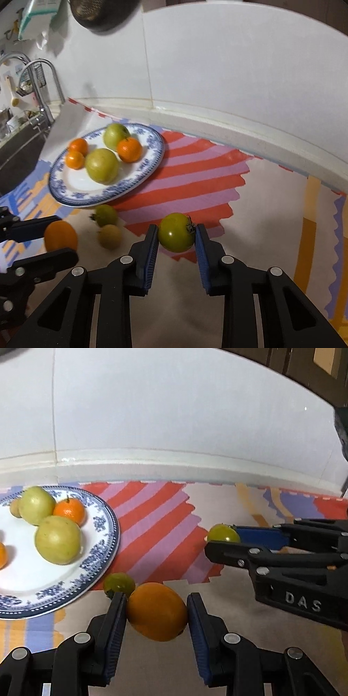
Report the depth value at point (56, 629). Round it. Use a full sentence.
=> Point (56, 629) is at a depth of 15 cm.
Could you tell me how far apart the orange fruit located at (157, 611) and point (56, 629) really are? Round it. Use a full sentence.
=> The estimated distance from point (56, 629) to the orange fruit located at (157, 611) is 11 cm.
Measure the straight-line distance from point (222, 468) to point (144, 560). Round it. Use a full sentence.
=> Point (144, 560) lies at a distance from point (222, 468) of about 23 cm.
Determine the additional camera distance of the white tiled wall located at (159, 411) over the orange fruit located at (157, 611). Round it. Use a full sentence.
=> Measured from the camera, the white tiled wall located at (159, 411) sits behind the orange fruit located at (157, 611) by 19 cm.
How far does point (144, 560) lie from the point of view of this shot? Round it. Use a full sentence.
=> Point (144, 560) has a depth from the camera of 23 cm.
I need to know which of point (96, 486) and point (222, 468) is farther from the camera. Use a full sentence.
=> As for point (96, 486) and point (222, 468), the farther away is point (222, 468).
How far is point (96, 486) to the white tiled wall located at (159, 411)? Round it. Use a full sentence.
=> The 3D distance between point (96, 486) and the white tiled wall located at (159, 411) comes to 15 cm.
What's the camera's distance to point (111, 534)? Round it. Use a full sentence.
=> Seen from the camera, point (111, 534) lies at a depth of 23 cm.
